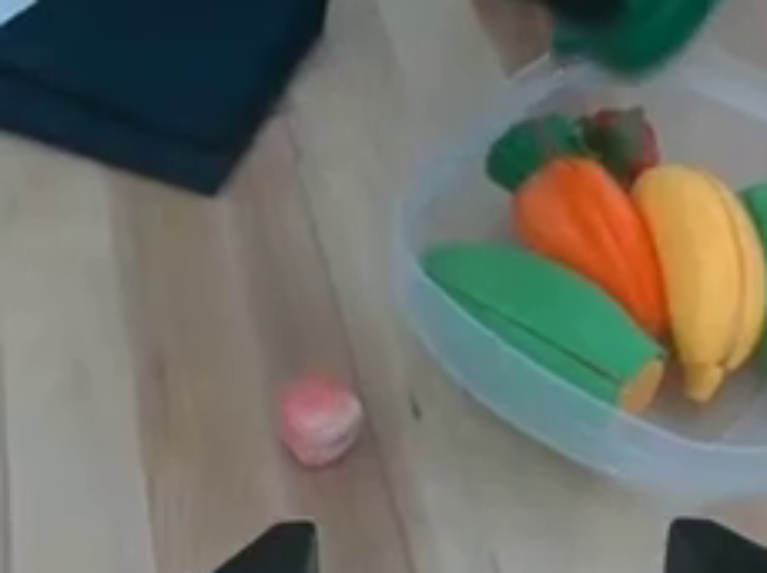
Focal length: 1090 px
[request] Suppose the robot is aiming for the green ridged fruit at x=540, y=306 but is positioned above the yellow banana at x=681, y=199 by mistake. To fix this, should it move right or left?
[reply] left
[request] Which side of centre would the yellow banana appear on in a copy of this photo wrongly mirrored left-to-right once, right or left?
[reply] left
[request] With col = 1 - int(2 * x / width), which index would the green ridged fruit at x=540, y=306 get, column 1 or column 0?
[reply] column 0
